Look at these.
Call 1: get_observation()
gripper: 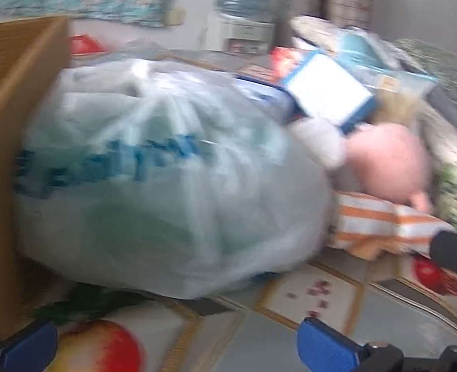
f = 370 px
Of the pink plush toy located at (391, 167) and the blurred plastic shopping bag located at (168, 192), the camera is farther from the pink plush toy.
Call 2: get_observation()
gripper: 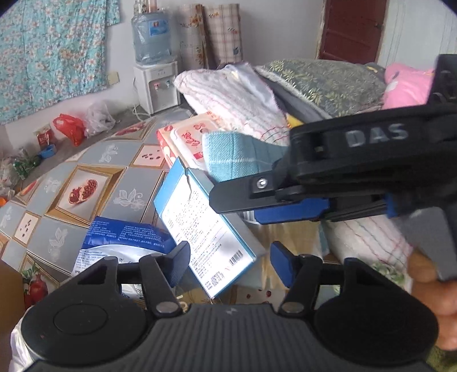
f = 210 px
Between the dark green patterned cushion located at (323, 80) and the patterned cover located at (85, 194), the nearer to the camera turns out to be the patterned cover.
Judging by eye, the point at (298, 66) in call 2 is 0.460 m from the camera.
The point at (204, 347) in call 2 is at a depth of 0.044 m.
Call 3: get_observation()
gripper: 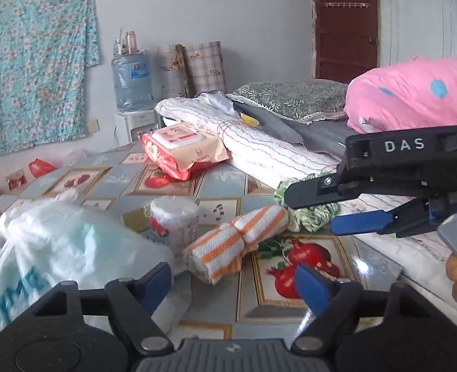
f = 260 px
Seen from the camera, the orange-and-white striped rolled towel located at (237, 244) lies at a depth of 0.246 m.
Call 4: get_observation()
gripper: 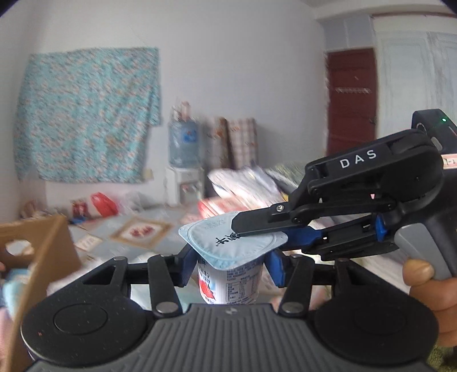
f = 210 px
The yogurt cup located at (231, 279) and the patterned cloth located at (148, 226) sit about 0.461 m from each other.
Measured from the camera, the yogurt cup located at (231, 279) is 0.123 m away.
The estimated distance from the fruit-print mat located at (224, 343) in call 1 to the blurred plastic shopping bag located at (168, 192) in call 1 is 0.104 m.
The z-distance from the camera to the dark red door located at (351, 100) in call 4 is 2.235 m.
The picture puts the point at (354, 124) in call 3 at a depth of 0.584 m.
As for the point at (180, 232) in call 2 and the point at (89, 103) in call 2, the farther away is the point at (89, 103) in call 2.
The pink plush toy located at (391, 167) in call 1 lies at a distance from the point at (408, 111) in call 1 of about 0.122 m.
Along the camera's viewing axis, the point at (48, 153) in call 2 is 1.184 m out.
